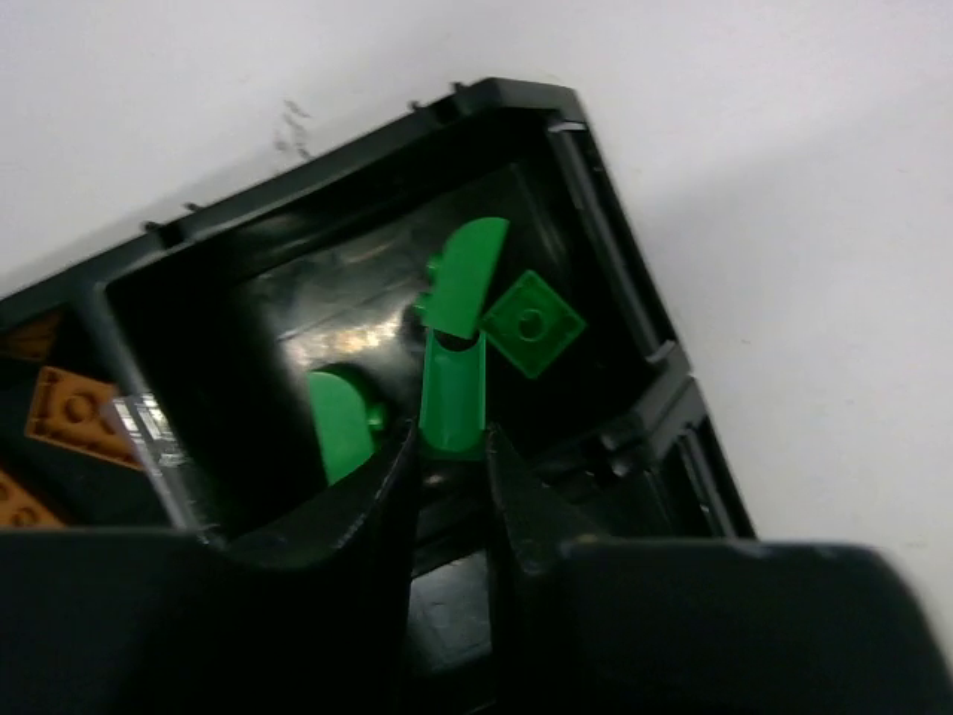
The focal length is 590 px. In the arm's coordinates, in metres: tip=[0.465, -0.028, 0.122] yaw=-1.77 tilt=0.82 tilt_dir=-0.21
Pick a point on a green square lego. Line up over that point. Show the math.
Green square lego: pixel (530, 323)
Going straight down, the gripper lands at: (462, 385)
Offset right in the image ≈ 0.027 m
Offset up in the image ≈ 0.027 m
Image right, in the arm's axes = (cos(yaw), sin(yaw)) = (cos(-1.77), sin(-1.77)) = (-0.198, -0.980)
Image up, in the arm's axes = (-sin(yaw), cos(yaw)) = (0.980, -0.198)
Move = offset right * image right + offset up * image up = 0.027 * (-0.198, -0.980) + 0.027 * (0.980, -0.198) = (0.021, -0.032) m
Target = tip + move = (0.465, -0.028) + (0.021, -0.032) = (0.486, -0.060) m
Distance to move = sqrt(0.021^2 + (-0.032)^2) = 0.038 m
Lined up before the move (within 0.02 m)? 0.038 >= 0.02, so no
